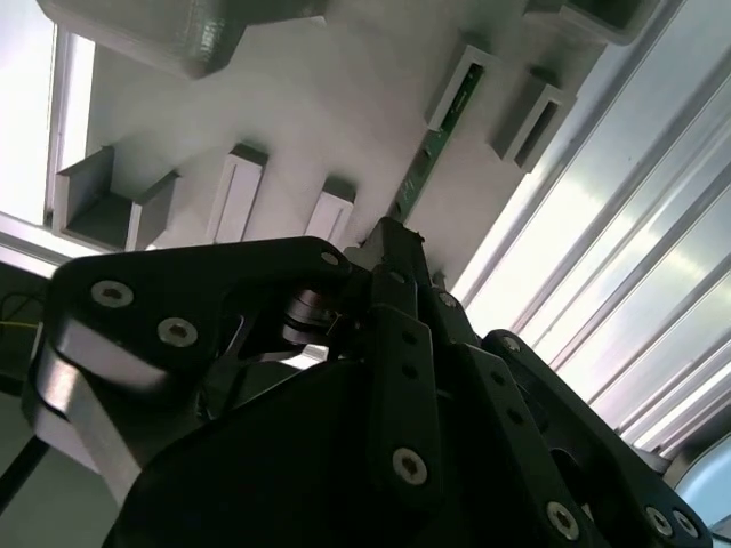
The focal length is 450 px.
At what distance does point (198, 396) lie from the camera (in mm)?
76

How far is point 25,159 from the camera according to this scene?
0.783 feet

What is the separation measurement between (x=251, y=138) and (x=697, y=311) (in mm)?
274

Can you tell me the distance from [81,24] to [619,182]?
236 millimetres

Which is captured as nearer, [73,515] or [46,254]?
[46,254]

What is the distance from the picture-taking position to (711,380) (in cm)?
29.6

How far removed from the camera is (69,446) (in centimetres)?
8.3

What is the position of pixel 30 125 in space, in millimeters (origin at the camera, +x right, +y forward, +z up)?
(-171, 229, 75)

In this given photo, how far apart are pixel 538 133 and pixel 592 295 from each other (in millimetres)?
119

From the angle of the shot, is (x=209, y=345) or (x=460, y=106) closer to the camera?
(x=209, y=345)

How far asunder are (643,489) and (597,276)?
195 mm

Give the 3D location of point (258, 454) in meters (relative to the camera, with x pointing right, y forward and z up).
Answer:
(-0.015, 0.065, -0.027)

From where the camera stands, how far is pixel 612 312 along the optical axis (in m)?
0.271

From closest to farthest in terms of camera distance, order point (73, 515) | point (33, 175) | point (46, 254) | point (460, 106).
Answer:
point (460, 106)
point (33, 175)
point (46, 254)
point (73, 515)

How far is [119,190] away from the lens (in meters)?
0.238

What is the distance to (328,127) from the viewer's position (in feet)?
0.706

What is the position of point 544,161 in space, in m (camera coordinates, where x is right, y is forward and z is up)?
(0.090, 0.226, 0.055)

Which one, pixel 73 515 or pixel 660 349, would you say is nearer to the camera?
pixel 660 349

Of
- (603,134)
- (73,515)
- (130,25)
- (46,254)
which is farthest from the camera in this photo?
(73,515)

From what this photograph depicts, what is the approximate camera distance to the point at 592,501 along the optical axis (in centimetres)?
9.1

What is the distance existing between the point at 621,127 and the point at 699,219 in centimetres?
7.2

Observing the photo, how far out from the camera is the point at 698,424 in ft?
1.039

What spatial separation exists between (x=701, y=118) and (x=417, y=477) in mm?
236
